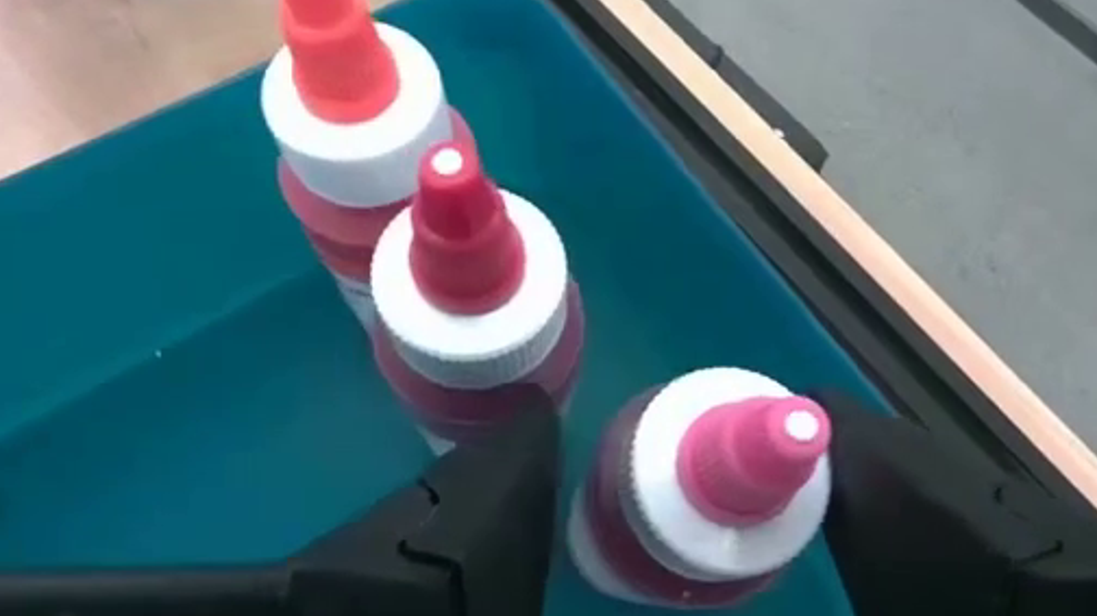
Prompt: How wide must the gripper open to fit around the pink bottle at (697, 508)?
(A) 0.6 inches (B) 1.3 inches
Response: B

